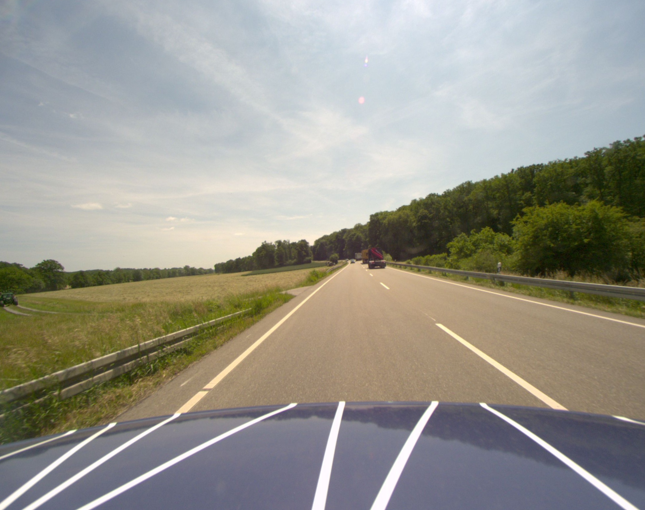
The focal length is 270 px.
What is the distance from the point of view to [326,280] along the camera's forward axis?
23046 millimetres

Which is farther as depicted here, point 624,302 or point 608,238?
point 608,238

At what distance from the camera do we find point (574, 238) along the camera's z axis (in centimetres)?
1749

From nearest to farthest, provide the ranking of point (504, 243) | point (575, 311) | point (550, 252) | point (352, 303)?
1. point (575, 311)
2. point (352, 303)
3. point (550, 252)
4. point (504, 243)

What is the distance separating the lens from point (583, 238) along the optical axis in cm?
1778

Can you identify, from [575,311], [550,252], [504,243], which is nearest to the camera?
[575,311]

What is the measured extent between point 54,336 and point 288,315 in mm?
20136

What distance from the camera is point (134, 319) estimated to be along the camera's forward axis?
1862 cm

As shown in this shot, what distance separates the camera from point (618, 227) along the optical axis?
63.7 feet

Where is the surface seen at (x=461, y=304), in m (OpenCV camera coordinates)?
(4.97, 1.74, 9.30)

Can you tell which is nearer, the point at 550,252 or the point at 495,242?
the point at 550,252

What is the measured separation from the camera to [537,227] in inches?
732

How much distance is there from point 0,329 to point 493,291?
118ft

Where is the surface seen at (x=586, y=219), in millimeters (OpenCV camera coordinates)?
(18497, -2452, 17923)

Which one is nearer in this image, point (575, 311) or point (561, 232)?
point (575, 311)

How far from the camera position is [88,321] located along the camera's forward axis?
22.8 meters

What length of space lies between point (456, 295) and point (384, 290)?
3.81 meters

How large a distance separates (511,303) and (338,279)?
15.9 m

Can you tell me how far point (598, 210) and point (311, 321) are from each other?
22929 mm

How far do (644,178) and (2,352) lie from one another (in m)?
126

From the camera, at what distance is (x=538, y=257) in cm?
2121

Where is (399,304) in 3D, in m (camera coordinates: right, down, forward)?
(2.88, 1.83, 9.87)

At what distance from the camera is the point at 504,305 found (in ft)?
28.7
